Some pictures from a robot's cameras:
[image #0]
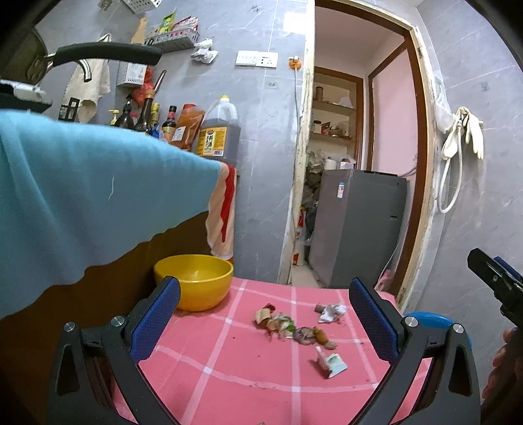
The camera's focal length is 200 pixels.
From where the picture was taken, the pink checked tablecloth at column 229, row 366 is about 7.6 inches away.
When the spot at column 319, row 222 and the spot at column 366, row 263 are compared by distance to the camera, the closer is the spot at column 366, row 263.
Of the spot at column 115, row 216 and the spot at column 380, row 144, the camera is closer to the spot at column 115, row 216.
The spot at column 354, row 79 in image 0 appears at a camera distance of 64.9 inches.
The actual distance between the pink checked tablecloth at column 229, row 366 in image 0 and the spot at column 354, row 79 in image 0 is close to 98.9 inches.
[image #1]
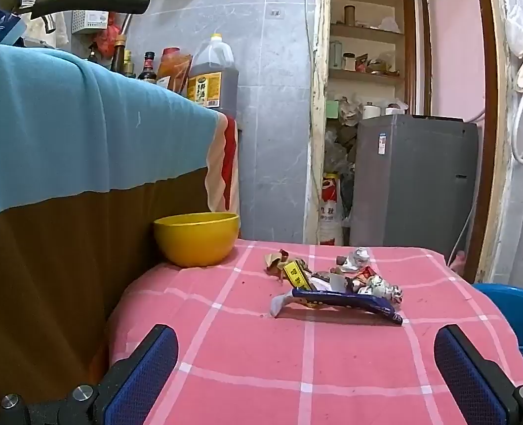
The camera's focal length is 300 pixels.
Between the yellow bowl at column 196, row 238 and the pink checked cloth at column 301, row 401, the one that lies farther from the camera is the yellow bowl.
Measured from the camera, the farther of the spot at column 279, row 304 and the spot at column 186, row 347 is the spot at column 279, row 304.
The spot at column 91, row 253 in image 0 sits 4.3 inches from the camera.
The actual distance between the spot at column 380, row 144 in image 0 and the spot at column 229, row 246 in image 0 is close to 65.8 inches.
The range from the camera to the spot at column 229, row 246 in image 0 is 23.9 inches.
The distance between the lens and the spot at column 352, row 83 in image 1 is 79.5 inches.
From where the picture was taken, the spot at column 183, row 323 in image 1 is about 11.2 inches away.
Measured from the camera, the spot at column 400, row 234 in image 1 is 49.9 inches away.
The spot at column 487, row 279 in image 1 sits 35.7 inches from the camera.
